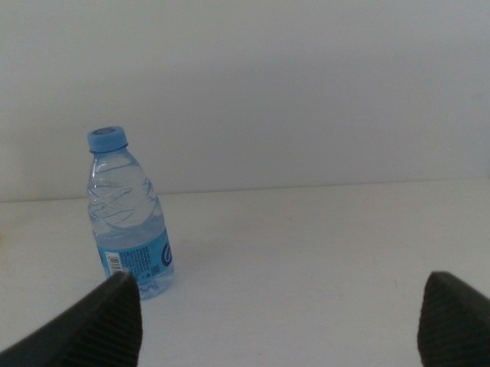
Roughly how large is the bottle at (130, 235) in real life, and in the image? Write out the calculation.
Actual size ≈ 16.3 cm
Edge pixels: (104, 128), (146, 298)
Size in the image = sqrt((146 - 104)^2 + (298 - 128)^2) = 175 px
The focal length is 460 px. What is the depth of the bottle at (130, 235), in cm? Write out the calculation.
Depth = focal length * actual size / size in the image = 460 * 16.3 / 175 = 42.8 cm
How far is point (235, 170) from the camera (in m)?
0.651
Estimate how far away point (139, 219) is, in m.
0.415
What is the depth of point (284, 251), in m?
0.496
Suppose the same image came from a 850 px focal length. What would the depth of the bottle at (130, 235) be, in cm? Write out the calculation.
Depth = focal length * actual size / size in the image = 850 * 16.3 / 175 = 79.2 cm
